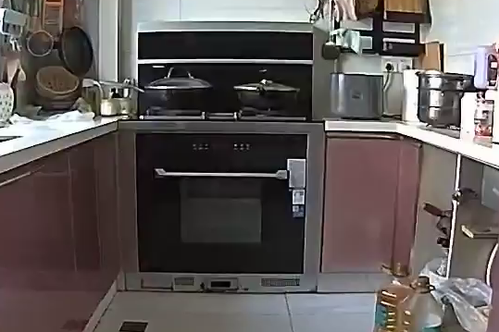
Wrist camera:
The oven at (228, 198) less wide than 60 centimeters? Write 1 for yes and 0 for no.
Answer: 0
